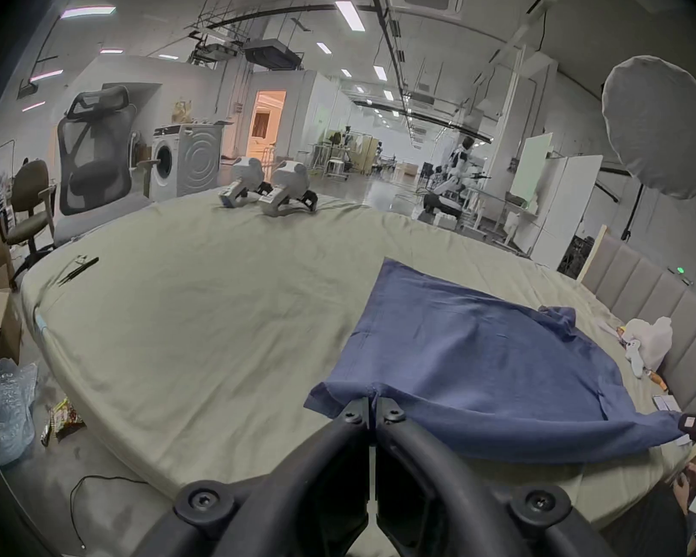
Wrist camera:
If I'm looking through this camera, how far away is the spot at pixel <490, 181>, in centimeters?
480.4 centimeters
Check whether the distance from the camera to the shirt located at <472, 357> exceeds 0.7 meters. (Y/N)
N
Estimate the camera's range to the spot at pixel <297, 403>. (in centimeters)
22.5 centimeters
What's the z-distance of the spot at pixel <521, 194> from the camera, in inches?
127.7 inches
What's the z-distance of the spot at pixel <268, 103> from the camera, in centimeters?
591.1 centimeters
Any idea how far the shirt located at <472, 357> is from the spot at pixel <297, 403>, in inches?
10.0 inches
